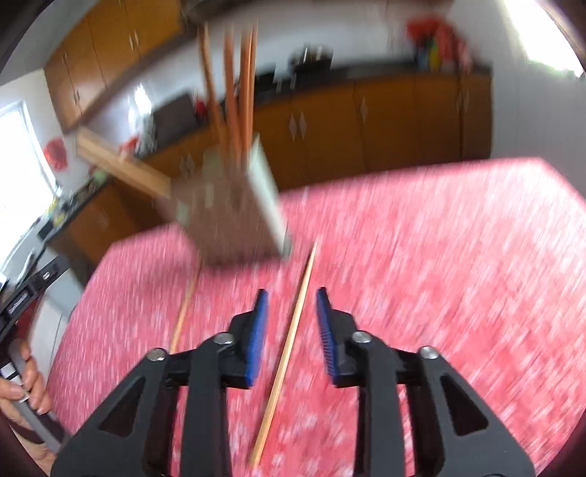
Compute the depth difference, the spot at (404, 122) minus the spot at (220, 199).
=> Just about 3.1 feet.
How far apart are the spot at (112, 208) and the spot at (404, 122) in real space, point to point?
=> ~7.3 feet
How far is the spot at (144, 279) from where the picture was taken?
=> Estimated at 1.2 feet.
